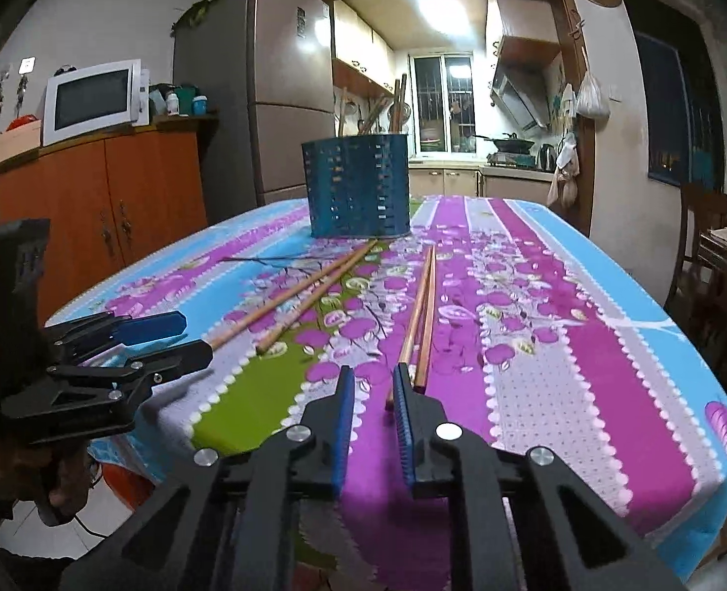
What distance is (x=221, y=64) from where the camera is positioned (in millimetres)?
859

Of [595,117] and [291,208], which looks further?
[595,117]

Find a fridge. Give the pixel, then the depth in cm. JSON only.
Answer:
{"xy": [274, 99], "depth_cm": 94.6}

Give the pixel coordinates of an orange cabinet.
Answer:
(100, 199)

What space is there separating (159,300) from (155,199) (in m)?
0.813

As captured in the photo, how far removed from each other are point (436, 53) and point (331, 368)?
400.6 centimetres

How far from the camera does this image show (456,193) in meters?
2.962

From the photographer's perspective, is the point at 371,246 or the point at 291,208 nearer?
the point at 371,246

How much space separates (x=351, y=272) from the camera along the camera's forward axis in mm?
294

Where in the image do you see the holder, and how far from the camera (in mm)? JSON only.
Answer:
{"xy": [357, 188], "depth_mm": 374}

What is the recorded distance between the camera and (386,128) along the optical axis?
3277mm

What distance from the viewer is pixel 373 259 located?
1.059ft

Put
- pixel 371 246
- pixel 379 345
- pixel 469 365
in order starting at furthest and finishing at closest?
pixel 371 246 > pixel 379 345 > pixel 469 365

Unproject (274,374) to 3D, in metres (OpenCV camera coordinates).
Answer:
(-0.051, 0.045, 0.165)

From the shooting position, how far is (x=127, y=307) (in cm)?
27.1

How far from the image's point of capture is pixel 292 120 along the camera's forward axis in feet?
3.475

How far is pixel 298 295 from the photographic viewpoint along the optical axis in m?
0.258

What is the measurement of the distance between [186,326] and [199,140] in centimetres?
124.7

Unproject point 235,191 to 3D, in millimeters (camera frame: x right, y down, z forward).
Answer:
(-505, -411, 1070)

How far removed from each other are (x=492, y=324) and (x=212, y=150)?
1271 millimetres

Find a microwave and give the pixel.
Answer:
(94, 99)
